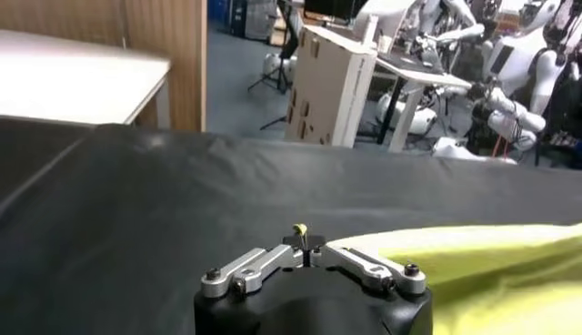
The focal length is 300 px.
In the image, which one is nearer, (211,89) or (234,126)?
(234,126)

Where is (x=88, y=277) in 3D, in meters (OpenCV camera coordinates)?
(-0.194, 0.103, 0.282)

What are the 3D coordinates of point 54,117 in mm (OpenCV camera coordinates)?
(-425, -90, 529)

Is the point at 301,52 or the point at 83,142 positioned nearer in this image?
the point at 83,142

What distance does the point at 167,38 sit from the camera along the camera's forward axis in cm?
100.0

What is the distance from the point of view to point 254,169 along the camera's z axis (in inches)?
19.05

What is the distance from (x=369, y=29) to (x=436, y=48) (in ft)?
3.903

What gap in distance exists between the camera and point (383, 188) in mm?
502

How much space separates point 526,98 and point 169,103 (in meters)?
1.997

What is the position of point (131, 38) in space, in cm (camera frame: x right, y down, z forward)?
(-61.9, -50.1, 114.5)

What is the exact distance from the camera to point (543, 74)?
1.638m

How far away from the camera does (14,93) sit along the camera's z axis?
58.3cm

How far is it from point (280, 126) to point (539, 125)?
1781 mm

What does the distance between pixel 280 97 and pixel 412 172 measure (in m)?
2.770

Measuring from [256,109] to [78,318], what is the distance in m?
2.682

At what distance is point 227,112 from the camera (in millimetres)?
2688

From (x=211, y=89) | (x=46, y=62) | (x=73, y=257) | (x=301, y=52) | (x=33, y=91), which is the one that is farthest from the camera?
(x=211, y=89)

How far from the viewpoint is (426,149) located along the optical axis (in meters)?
2.670

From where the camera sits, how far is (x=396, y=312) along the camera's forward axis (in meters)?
0.137

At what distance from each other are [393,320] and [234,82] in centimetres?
349.6

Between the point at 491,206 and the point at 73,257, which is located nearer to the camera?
the point at 73,257

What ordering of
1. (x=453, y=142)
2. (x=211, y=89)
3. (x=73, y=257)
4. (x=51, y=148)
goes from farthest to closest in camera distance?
1. (x=211, y=89)
2. (x=453, y=142)
3. (x=51, y=148)
4. (x=73, y=257)

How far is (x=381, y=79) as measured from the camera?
3.676 m
